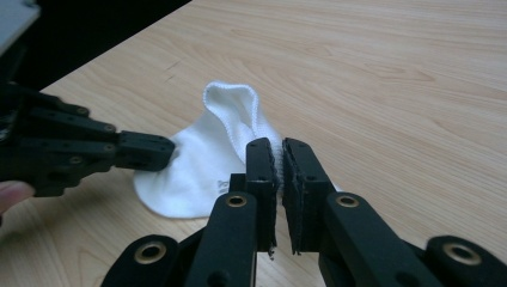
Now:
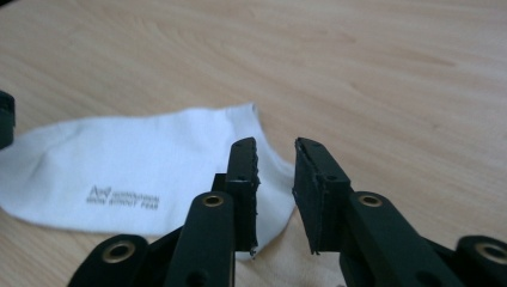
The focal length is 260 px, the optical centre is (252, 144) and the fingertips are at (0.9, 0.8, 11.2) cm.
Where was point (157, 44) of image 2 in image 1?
[245, 80]
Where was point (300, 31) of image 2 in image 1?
[377, 70]
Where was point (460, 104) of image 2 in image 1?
out of view
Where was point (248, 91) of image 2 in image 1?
[334, 125]
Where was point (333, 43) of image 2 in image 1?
[411, 81]
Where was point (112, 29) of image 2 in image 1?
[204, 65]
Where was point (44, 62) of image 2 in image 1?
[152, 94]
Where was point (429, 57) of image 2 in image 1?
out of view
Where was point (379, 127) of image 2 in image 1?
[468, 163]
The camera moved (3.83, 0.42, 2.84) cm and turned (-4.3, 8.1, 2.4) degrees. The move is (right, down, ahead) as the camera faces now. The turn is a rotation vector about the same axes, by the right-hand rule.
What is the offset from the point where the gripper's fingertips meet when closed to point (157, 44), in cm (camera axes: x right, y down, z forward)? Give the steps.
In image 1: (245, 80)
Lens distortion: small
With the camera's turn undone = (245, 80) rotated by (4.3, -8.1, -2.4) degrees = (204, 59)
Disparity in x = 204 - 157 = 47 px
Pixels from centre = 204 - 252 = -48 px
Depth = (focal length × move right - pixels from centre × move ahead) / disparity = (260 × 3.83 - (-48) × 2.84) / 47 = (995.8 - (-136.32)) / 47 = 1132.12 / 47 = 24.1 cm
Right of the camera = (x - centre x) × depth / focal length = (157 - 252) × 24.1 / 260 = -8.8 cm
Down from the camera = (y - centre y) × depth / focal length = (44 - 144) × 24.1 / 260 = -9.3 cm
From the fingertips = (right, down, depth) - fingertips = (-8.8, -9.3, 24.1) - (0.9, 0.8, 11.2) = (-9.7, -10.1, 12.9) cm
Between the fingers? no
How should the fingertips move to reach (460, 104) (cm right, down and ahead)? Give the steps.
In image 1: out of view, so can't triangulate
Depth ≈ 15.9 cm
Right of the camera ≈ 12.9 cm
Down from the camera ≈ -2.4 cm
From the fingertips = (right, down, depth) - fingertips = (12.9, -2.4, 15.9) - (0.9, 0.8, 11.2) = (12.0, -3.2, 4.7) cm
Between the fingers? no
